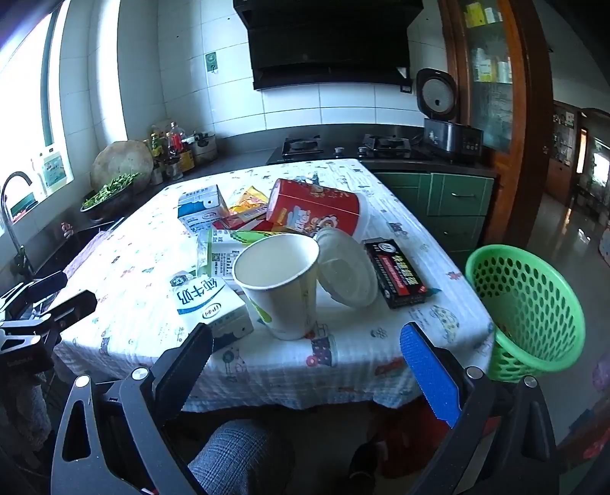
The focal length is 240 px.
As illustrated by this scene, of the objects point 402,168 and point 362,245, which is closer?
point 362,245

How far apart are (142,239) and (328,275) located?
457mm

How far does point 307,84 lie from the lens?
41.49 inches

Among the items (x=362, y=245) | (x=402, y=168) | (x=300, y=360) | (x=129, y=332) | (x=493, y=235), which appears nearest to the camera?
(x=300, y=360)

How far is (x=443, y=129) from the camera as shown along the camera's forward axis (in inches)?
32.25

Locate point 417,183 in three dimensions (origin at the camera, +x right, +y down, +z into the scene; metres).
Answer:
(0.477, -0.318, 0.873)

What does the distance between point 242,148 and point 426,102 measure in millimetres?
1086

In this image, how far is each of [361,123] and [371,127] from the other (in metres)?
0.06

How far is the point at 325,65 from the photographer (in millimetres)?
943

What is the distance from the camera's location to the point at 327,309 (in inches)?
9.73

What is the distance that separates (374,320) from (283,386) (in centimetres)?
11.7

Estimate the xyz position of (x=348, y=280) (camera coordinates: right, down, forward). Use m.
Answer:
(0.046, 0.022, 0.239)

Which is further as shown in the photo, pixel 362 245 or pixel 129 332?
pixel 362 245

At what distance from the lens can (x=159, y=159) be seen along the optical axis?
94.4 centimetres

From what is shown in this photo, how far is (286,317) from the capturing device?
19.1cm

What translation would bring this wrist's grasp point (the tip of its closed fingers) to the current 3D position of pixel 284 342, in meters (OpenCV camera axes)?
(-0.020, 0.045, 0.089)

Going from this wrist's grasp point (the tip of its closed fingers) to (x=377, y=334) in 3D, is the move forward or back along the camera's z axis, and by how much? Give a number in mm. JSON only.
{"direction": "forward", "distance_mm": 84}

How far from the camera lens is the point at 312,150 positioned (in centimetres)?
101.6

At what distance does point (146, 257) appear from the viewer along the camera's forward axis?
378 millimetres

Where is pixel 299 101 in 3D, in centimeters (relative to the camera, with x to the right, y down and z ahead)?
(-2.6, -89.5, 112.0)

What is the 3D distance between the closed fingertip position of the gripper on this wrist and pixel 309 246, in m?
0.09

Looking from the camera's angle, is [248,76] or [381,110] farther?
[381,110]

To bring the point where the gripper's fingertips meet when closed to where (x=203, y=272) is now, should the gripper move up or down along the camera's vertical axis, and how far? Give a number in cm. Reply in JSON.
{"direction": "up", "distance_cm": 2.2}

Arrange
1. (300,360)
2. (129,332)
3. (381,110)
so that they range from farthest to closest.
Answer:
1. (381,110)
2. (129,332)
3. (300,360)

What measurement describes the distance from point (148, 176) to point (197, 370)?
110.0cm

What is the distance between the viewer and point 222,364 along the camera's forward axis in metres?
0.20

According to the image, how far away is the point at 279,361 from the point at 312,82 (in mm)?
1328
